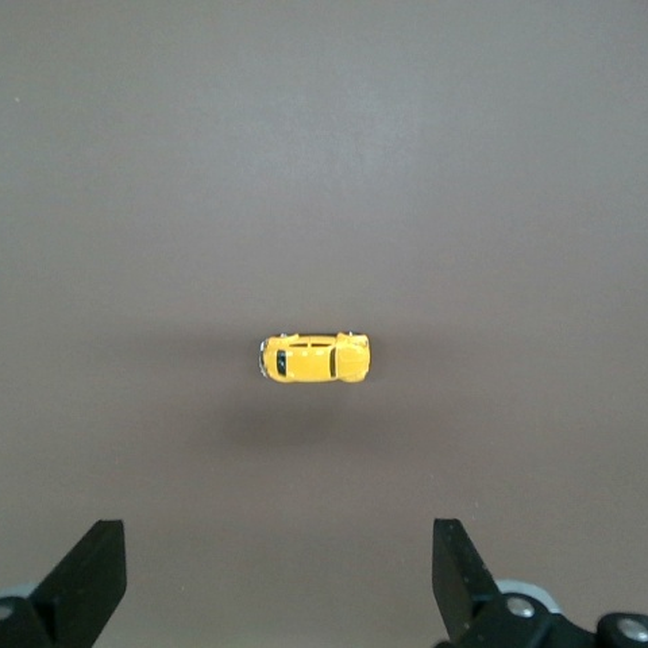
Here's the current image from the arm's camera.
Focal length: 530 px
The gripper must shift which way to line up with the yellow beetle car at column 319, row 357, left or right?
Right
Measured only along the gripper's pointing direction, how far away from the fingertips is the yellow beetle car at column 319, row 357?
339 millimetres
